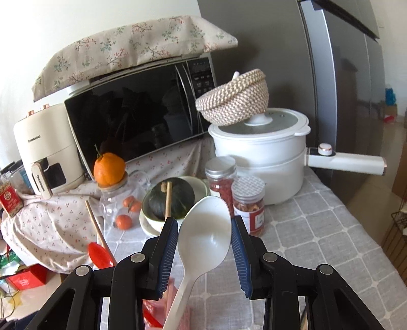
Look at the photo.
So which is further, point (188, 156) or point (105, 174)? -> point (188, 156)
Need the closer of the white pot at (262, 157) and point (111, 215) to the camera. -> white pot at (262, 157)
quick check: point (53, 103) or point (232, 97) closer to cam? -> point (232, 97)
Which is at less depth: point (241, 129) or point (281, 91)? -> point (241, 129)
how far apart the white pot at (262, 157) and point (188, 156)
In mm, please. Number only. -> 346
